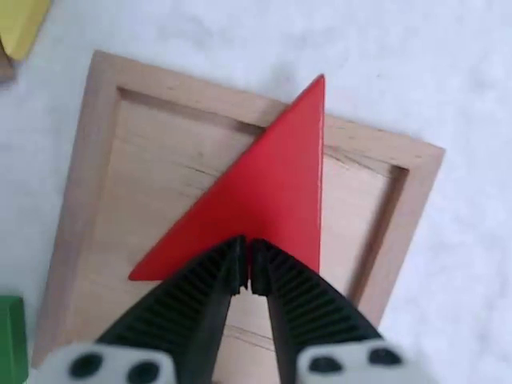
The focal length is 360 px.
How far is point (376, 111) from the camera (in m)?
0.12
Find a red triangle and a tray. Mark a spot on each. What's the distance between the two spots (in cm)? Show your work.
Red triangle: at (264, 184), depth ≈ 12.3 cm
Tray: at (100, 121), depth ≈ 12.5 cm
Difference across the image ≈ 6.1 cm
Depth difference = 12.5 − 12.3 = 0.2 cm
Total distance = √(difference across the image² + depth difference²) = √(6.1² + 0.2²) = 6.1 cm
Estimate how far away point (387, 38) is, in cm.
11.8
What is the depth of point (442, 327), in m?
0.14
